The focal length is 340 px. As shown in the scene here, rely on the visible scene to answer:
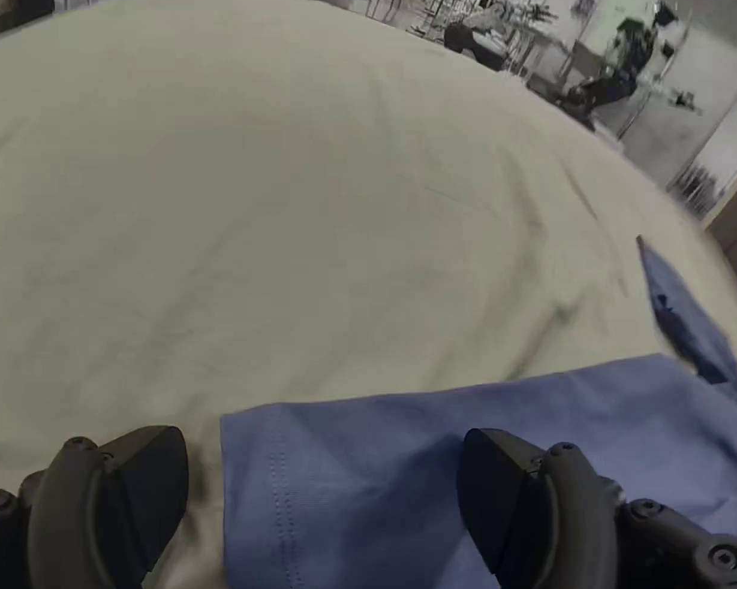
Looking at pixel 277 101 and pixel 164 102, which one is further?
pixel 277 101

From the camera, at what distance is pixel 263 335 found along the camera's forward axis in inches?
4.31

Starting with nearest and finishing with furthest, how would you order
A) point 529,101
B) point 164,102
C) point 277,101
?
point 164,102 → point 277,101 → point 529,101

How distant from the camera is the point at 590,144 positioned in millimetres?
607

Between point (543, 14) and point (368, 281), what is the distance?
173.85 inches

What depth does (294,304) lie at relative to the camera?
4.71 inches

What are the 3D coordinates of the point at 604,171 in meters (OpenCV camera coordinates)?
(0.423, -0.207, 0.487)

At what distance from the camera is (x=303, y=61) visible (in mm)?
250

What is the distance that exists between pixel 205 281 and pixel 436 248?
0.348 ft

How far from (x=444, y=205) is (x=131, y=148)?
0.557 feet

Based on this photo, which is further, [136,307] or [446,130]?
[446,130]

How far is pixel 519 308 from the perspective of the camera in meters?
0.16

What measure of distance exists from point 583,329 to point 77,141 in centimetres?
30.0

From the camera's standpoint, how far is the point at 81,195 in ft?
0.35

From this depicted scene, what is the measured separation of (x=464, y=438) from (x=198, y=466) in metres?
0.09

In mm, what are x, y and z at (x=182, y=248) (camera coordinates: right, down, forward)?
(-69, -17, 113)

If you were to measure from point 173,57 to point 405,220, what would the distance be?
225mm

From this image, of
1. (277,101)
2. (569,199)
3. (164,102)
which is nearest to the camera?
(164,102)

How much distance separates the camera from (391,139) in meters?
0.21

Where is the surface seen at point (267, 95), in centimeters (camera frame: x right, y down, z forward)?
(-6.4, -13.3, 19.4)

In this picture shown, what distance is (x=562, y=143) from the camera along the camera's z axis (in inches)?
17.51

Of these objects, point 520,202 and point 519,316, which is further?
point 520,202

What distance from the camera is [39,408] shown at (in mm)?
67
